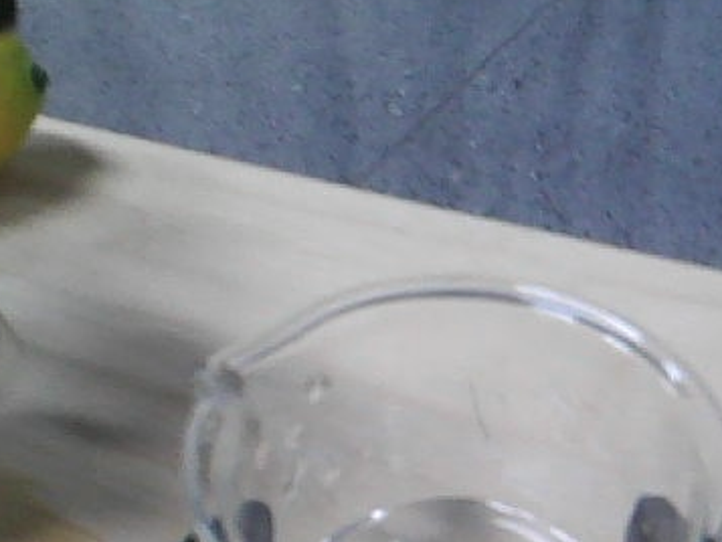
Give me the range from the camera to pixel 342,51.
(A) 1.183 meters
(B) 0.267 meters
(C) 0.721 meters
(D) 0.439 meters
(D)

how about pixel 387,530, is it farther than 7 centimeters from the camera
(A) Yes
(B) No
(A)

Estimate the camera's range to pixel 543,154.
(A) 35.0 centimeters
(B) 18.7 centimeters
(A)

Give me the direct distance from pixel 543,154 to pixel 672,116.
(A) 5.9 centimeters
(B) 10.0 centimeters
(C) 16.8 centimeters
(A)

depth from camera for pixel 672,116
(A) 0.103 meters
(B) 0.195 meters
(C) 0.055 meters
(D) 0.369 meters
(D)

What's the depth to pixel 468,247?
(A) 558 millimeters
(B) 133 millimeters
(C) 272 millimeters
(C)

